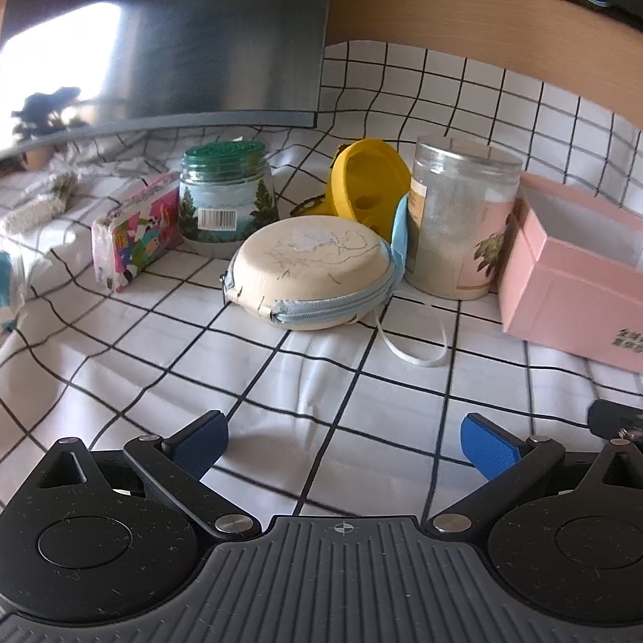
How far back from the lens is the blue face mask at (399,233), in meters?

0.232 meters.

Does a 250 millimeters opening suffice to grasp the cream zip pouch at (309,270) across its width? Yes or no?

Yes.

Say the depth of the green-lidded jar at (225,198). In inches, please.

9.9 inches.

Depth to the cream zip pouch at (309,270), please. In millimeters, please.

195 millimeters.

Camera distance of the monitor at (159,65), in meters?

0.307 meters.

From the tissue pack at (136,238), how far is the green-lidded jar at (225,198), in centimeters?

7.2 centimeters.

